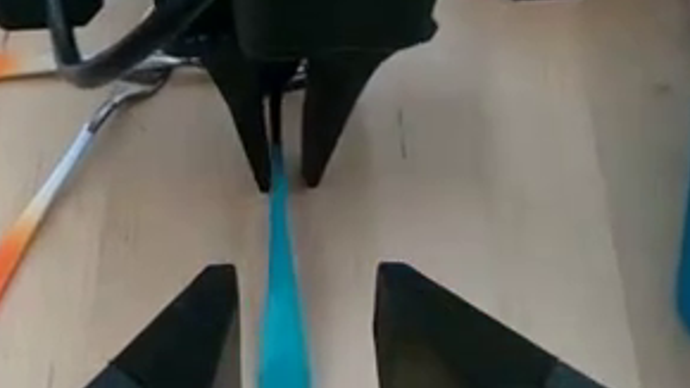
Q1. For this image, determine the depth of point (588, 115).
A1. The camera is 31.9cm from point (588, 115).

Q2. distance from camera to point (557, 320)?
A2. The camera is 28.1cm from point (557, 320).

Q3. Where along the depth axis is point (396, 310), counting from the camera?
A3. Maybe 9.3cm.

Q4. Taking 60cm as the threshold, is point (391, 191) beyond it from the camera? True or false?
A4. False.

